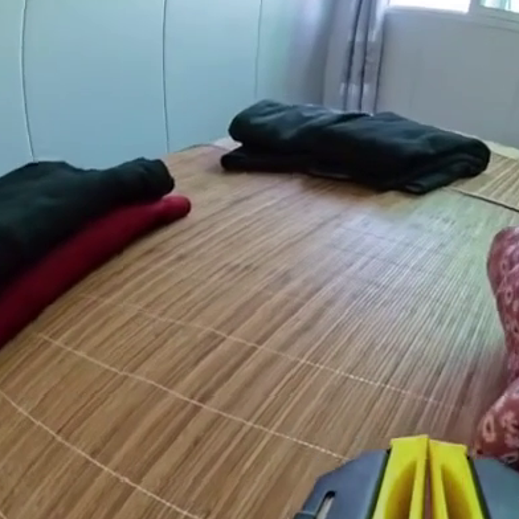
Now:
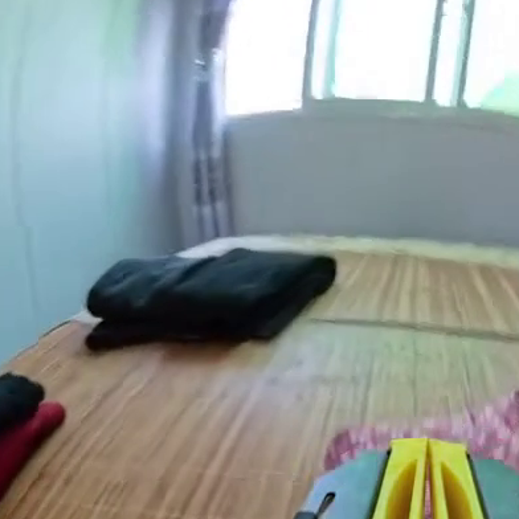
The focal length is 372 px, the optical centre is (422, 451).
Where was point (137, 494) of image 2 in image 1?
[257, 276]
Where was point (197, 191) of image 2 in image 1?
[348, 70]
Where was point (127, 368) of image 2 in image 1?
[264, 186]
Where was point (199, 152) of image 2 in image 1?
[356, 34]
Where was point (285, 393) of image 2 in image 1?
[429, 236]
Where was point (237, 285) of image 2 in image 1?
[394, 137]
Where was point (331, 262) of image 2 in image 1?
[486, 151]
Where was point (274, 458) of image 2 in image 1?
[412, 280]
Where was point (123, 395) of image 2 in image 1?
[257, 204]
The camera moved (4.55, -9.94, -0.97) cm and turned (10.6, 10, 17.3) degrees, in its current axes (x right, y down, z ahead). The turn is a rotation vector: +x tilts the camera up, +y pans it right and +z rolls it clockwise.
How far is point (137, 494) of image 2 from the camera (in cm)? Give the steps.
Match in image 1: (257, 276)
Lens distortion: too large to triangulate
Depth by eye ≈ 33.2 cm
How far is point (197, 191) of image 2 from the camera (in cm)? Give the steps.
Match in image 1: (348, 70)
Lens distortion: too large to triangulate
Depth by eye ≈ 162.0 cm
